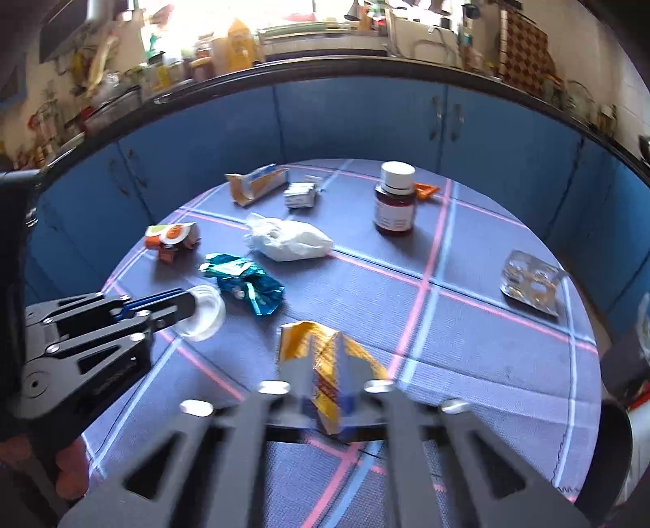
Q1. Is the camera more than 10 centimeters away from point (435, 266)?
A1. yes

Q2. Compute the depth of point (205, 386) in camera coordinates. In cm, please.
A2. It's roughly 15.8 centimeters from the lens.

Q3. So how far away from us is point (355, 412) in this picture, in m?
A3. Estimated at 0.068 meters.

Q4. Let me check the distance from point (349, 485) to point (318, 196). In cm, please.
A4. That's roughly 30.4 centimeters.

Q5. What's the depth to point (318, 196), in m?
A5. Point (318, 196) sits about 0.310 meters away.

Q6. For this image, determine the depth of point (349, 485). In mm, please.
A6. 110 millimeters from the camera.

